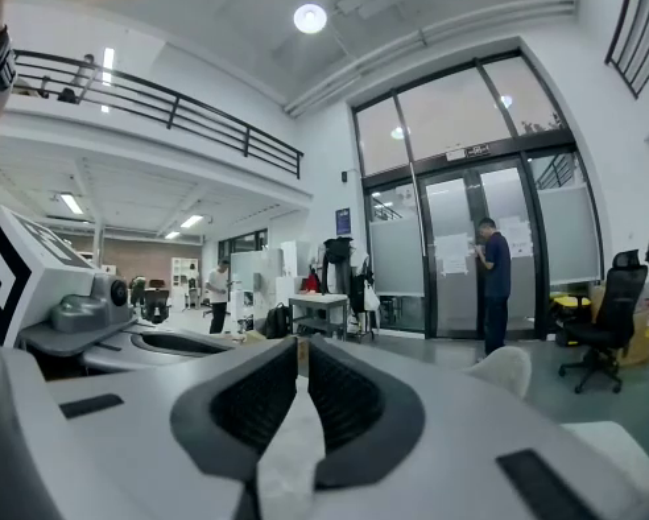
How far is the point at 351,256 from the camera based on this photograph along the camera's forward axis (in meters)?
2.838

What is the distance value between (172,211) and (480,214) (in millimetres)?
5769

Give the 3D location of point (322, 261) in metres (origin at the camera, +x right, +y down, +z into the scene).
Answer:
(-0.029, 0.033, 3.024)

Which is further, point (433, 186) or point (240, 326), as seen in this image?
point (240, 326)

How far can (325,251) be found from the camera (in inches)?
118.88

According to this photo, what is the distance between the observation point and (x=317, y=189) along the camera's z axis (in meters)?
3.562

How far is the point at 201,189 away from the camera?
2656 mm

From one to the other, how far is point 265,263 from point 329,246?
148.9 centimetres

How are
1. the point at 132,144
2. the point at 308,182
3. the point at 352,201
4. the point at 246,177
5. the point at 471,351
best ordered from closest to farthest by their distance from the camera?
the point at 132,144, the point at 471,351, the point at 246,177, the point at 352,201, the point at 308,182

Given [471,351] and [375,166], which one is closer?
[471,351]

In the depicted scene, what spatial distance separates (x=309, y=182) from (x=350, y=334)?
2802 millimetres

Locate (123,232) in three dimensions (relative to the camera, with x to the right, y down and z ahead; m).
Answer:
(-5.708, -0.661, 4.027)

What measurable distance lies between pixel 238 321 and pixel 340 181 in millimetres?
3736

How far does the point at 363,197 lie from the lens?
3275mm

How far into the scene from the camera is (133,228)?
4401 mm

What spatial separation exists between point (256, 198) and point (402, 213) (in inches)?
93.86

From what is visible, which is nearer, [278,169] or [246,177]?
[246,177]

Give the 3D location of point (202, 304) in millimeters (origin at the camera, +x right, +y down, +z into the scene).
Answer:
(-3581, 1374, 5243)

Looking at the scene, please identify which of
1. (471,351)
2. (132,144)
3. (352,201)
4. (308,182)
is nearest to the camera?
(132,144)

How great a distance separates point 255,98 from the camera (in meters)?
2.992

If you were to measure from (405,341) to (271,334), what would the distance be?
185.0 cm

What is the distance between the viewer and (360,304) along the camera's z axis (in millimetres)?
2681

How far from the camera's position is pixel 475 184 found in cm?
231.7
